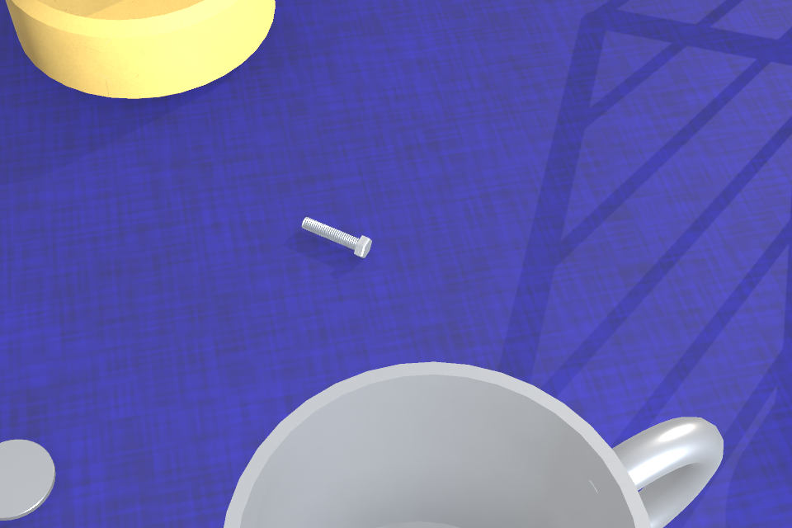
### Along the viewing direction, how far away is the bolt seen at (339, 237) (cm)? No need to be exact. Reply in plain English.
I'd say 34cm.

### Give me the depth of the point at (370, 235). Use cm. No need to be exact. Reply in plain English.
I'd say 34cm.

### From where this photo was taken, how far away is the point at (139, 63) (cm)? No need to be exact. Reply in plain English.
It's about 36cm away.

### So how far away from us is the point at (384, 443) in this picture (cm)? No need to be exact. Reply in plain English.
Depth: 24cm.

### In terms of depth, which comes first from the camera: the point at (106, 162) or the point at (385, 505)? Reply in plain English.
The point at (385, 505), it seems.

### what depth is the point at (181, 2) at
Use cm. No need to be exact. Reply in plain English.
The camera is 35cm from the point at (181, 2).

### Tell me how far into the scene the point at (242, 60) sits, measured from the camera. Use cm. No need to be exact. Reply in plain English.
Looks like 38cm.

